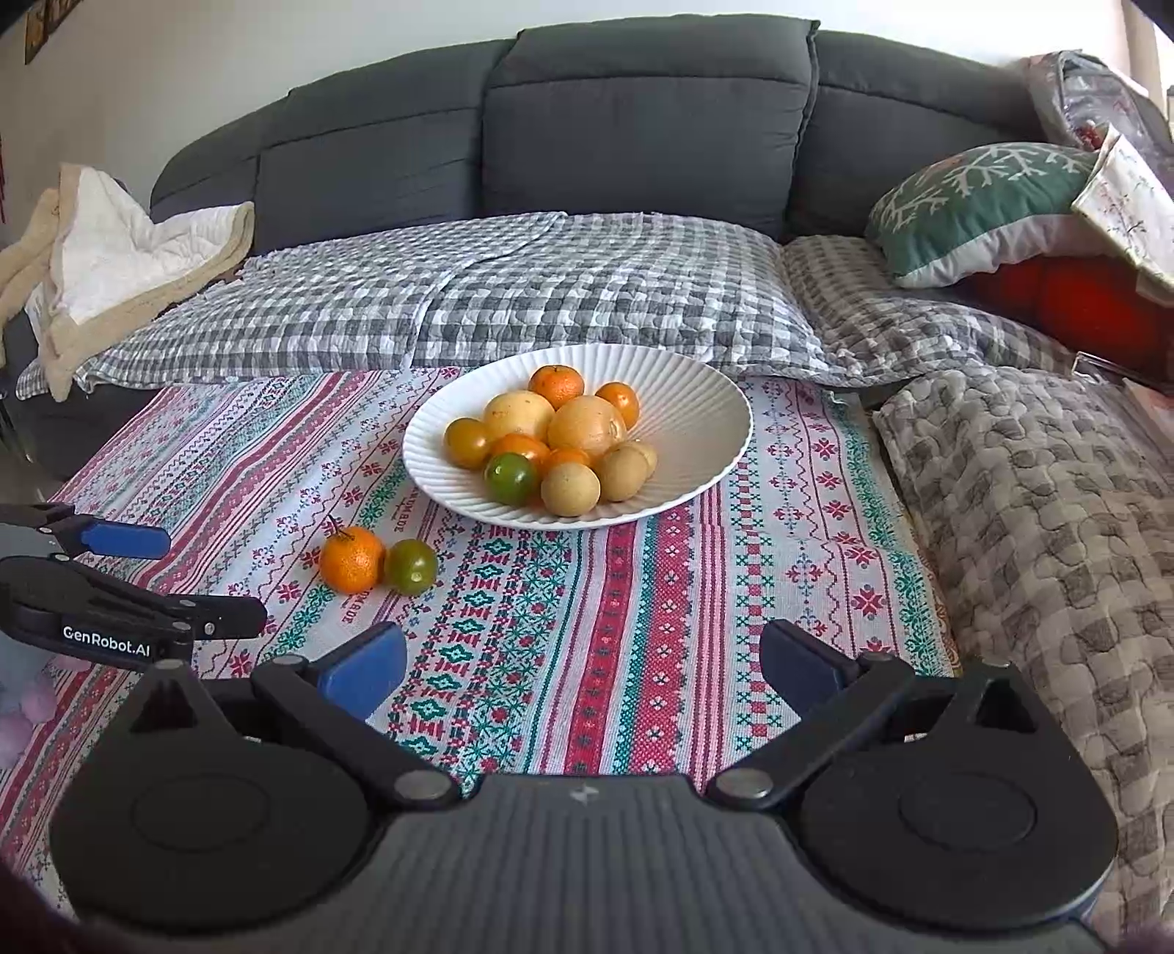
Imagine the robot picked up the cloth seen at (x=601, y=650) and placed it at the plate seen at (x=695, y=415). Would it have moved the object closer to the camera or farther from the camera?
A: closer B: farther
B
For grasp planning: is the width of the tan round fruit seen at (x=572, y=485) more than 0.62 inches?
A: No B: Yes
B
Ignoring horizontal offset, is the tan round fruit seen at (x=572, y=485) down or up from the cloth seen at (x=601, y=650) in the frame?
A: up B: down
A
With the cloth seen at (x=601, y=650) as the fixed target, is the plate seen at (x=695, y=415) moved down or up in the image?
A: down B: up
A
